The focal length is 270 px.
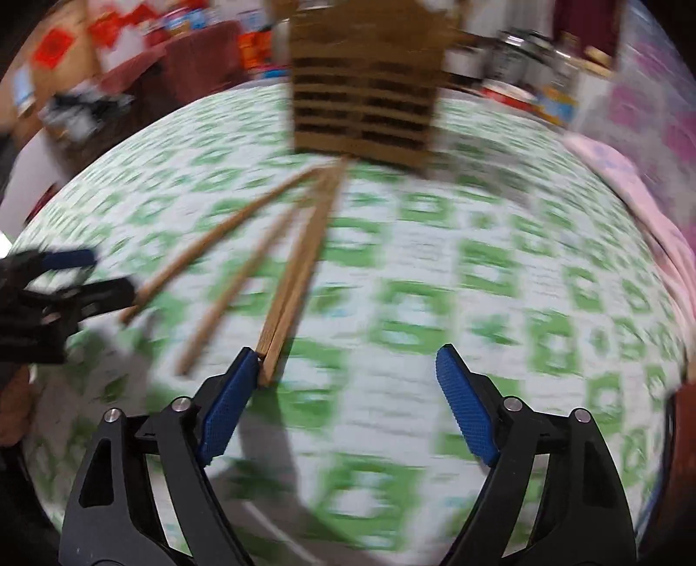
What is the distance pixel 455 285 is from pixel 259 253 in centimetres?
12.0

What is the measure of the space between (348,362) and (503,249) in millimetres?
134

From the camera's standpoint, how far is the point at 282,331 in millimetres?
126

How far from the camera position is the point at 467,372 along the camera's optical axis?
0.299ft

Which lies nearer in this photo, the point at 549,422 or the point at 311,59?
the point at 549,422

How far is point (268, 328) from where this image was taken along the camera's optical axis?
127mm

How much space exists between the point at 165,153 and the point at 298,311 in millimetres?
317

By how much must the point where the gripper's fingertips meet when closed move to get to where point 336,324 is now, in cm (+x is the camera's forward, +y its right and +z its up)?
(0.4, -0.7, 1.4)

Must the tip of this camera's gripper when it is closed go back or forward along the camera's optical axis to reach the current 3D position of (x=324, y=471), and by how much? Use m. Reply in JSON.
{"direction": "back", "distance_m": 0.041}

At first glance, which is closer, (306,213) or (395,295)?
(395,295)

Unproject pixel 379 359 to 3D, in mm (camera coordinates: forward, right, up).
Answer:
(121, 14, -38)

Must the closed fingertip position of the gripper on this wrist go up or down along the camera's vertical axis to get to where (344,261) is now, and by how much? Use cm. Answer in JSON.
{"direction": "up", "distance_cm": 4.7}

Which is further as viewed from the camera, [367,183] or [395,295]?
[367,183]

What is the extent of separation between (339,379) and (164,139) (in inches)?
17.36

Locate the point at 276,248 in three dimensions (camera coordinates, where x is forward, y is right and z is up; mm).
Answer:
(163, -46, 19)

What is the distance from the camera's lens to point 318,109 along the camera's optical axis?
0.209 m

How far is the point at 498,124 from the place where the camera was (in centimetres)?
36.7

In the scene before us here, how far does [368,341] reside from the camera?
127 mm

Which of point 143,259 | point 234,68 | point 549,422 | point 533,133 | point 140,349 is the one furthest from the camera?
point 234,68

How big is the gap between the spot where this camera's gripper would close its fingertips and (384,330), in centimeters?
2.0

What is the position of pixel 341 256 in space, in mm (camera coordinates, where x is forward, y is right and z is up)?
(161, -4, 13)

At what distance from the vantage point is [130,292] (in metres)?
0.114

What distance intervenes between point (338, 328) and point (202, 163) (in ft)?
0.793

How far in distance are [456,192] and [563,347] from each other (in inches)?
5.92

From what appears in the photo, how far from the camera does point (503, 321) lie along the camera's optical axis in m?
0.133

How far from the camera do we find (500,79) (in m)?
0.544

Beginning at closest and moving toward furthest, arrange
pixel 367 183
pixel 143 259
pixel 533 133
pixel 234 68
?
pixel 143 259 < pixel 367 183 < pixel 533 133 < pixel 234 68
